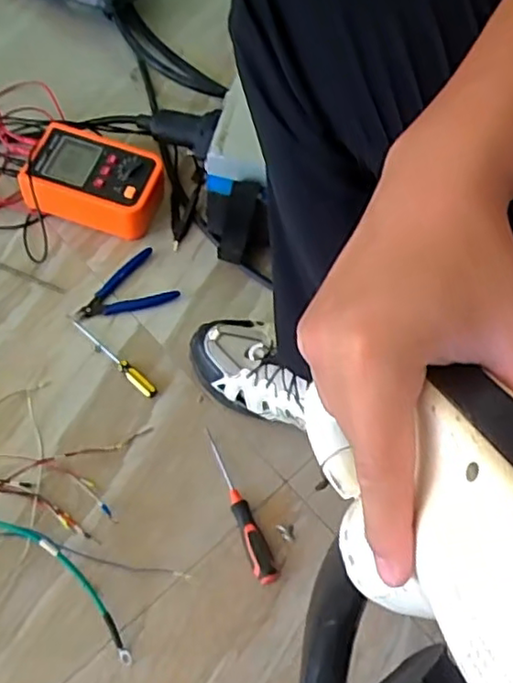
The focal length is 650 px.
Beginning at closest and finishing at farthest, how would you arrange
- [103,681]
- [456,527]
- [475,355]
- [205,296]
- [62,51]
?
[456,527] < [475,355] < [103,681] < [205,296] < [62,51]

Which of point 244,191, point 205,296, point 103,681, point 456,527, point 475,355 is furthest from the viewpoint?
point 205,296

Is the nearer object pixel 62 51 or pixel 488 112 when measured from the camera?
pixel 488 112

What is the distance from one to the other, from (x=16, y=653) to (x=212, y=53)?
819 mm

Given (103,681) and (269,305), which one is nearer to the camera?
(103,681)

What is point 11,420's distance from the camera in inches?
27.99

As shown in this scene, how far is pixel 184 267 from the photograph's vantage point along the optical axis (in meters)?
0.81

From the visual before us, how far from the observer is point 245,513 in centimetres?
67.2

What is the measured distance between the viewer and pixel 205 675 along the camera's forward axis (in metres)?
0.62

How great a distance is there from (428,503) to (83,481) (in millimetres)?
533

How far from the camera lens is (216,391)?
71.9 cm

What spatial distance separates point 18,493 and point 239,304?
0.33 meters

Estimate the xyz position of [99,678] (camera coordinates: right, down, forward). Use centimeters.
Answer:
(-14.7, 31.6, 61.1)

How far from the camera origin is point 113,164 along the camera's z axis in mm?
791

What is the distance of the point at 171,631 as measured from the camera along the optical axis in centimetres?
62.9

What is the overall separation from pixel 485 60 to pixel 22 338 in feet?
2.06

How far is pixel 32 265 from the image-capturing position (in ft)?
2.62

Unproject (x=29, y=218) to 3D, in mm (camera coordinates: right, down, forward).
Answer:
(-294, -160, 831)

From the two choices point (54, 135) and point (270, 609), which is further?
point (54, 135)

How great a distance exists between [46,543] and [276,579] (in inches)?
8.95

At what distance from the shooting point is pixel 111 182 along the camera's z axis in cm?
78.6

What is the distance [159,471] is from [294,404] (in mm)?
168

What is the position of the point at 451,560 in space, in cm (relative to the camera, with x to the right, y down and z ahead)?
(5.9, 6.6, 20.0)
